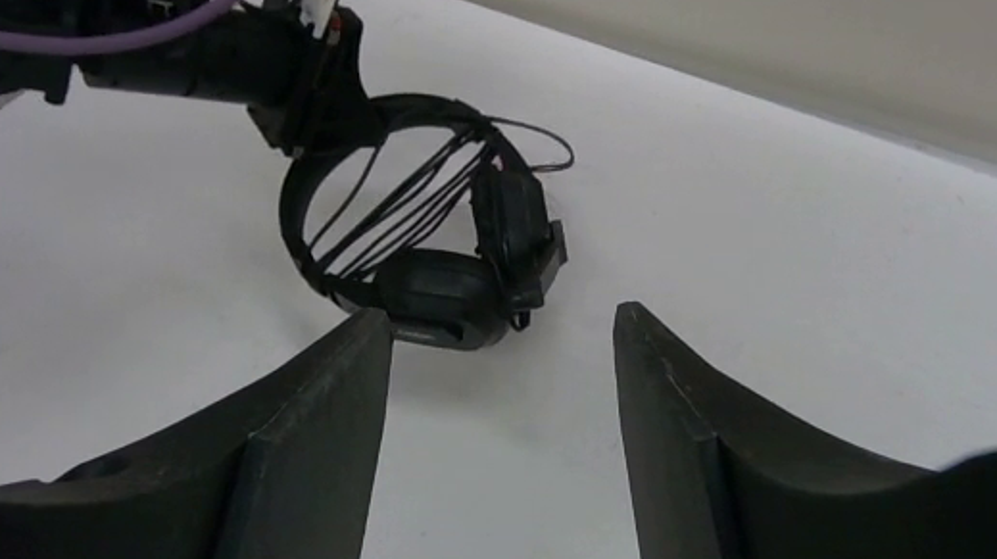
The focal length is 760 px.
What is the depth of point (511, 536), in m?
0.46
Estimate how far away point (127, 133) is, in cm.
73.8
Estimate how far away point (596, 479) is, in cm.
47.3
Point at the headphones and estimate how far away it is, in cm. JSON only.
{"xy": [444, 298], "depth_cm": 44.4}
